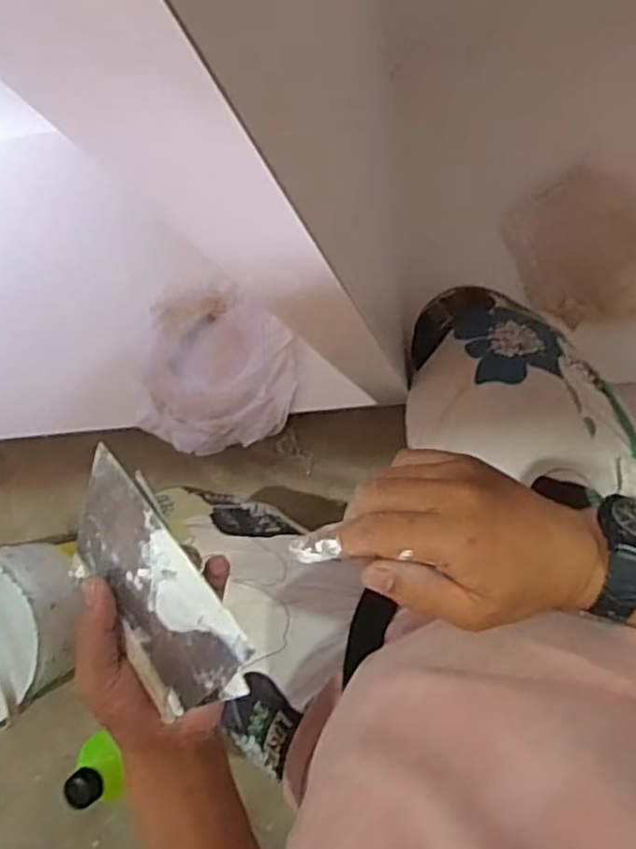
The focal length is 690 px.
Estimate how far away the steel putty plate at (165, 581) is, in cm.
38.2
